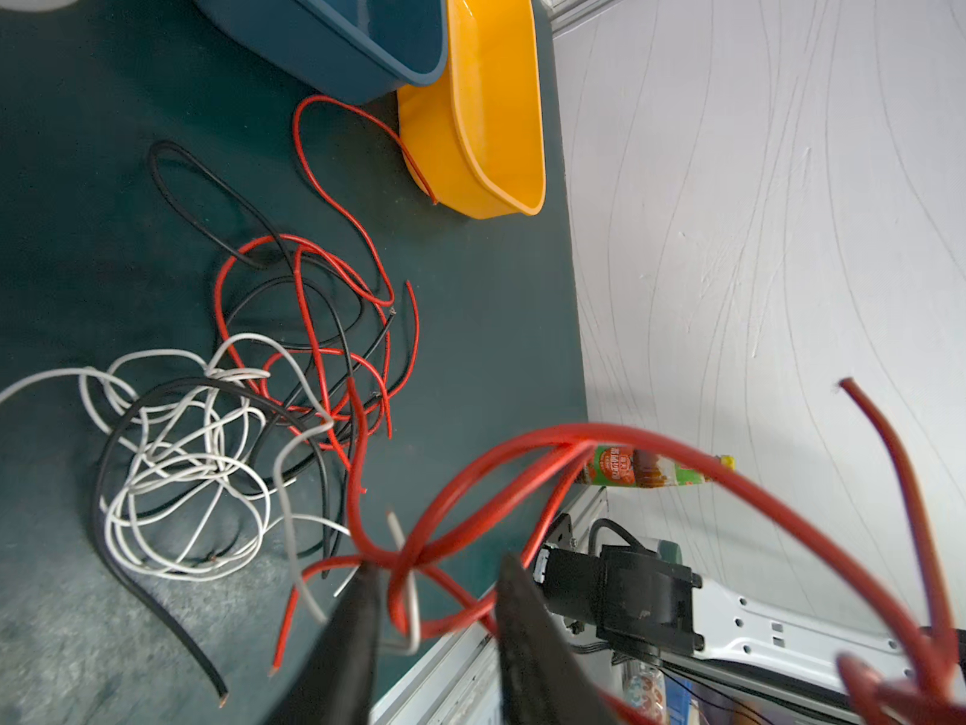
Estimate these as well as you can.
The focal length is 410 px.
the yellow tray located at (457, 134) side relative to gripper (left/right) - right
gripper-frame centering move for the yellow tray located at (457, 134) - right: 19 millimeters, up: 85 millimeters
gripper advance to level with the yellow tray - 255 millimeters
